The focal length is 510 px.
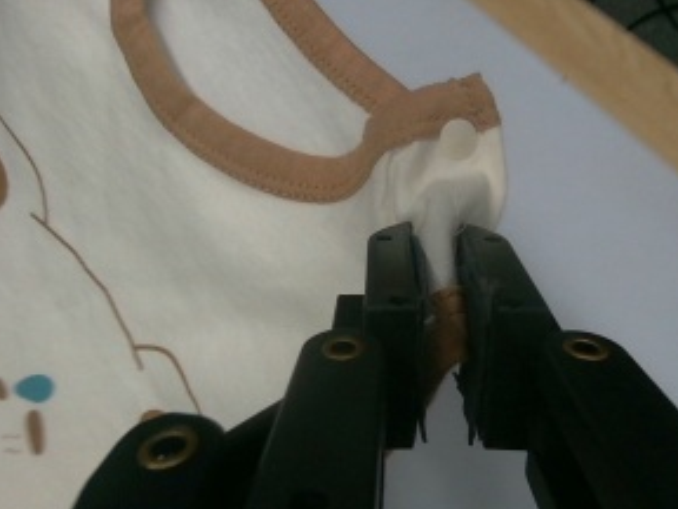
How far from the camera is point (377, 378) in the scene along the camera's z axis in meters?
0.06

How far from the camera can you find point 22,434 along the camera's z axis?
0.19m

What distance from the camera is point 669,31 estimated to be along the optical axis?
4.067ft

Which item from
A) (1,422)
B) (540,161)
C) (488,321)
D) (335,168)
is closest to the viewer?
(488,321)

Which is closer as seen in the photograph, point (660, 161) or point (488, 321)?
point (488, 321)

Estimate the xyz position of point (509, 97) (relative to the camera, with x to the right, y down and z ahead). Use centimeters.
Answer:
(10.0, -9.2, 29.0)

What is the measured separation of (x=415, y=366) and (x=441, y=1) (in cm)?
32.1

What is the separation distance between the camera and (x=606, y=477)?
0.05 meters

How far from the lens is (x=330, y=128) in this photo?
0.403 feet

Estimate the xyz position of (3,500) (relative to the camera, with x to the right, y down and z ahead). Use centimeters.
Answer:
(-11.0, 8.1, 18.0)

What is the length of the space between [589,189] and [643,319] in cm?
7.3

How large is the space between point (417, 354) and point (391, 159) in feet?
0.15

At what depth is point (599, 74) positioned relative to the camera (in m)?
0.33

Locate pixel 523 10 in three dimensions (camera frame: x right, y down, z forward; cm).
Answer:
(13.5, -17.9, 35.9)

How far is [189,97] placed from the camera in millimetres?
139

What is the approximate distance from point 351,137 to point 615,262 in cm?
18.0

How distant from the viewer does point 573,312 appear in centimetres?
22.6

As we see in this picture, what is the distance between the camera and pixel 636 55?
13.25 inches

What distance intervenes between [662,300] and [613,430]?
0.21 m

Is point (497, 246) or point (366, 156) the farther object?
point (366, 156)

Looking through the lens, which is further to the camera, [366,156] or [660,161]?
[660,161]

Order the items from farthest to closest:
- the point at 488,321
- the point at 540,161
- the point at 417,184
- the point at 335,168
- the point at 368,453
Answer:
the point at 540,161, the point at 335,168, the point at 417,184, the point at 488,321, the point at 368,453

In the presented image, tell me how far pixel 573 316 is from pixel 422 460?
0.09 metres
